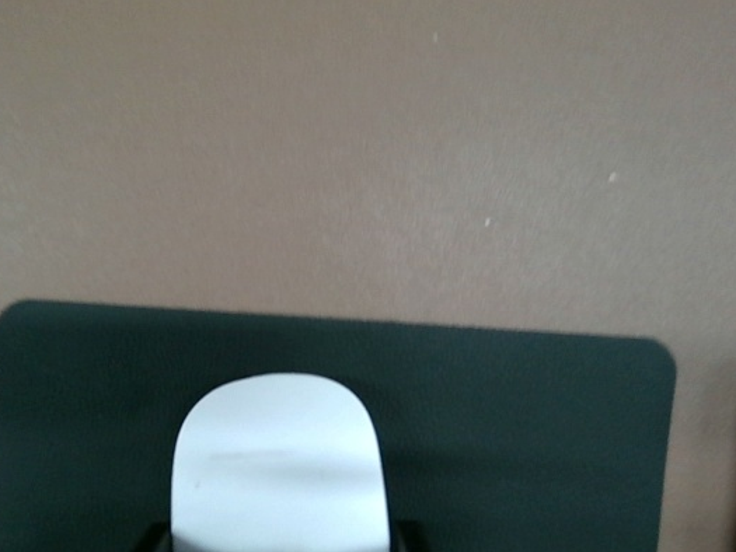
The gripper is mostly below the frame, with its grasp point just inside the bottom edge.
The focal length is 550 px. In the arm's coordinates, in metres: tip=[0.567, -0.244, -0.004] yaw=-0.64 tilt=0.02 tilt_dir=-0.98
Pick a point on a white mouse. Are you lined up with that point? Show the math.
White mouse: at (279, 488)
Going straight down, the gripper lands at: (287, 544)
Offset right in the image ≈ 0.000 m
Offset up in the image ≈ 0.024 m
Image right, in the arm's axes = (cos(yaw), sin(yaw)) = (cos(-0.64), sin(-0.64)) = (0.802, -0.597)
Image up, in the arm's axes = (-sin(yaw), cos(yaw)) = (0.597, 0.802)
Move = offset right × image right + offset up × image up = 0.000 × (0.802, -0.597) + 0.024 × (0.597, 0.802) = (0.014, 0.019) m
Goal = tip + move = (0.567, -0.244) + (0.014, 0.019) = (0.581, -0.225) m
Distance to move = √(0.014² + 0.019²) = 0.024 m
Lined up (within 0.02 m)? 0.024 ≥ 0.02, so no
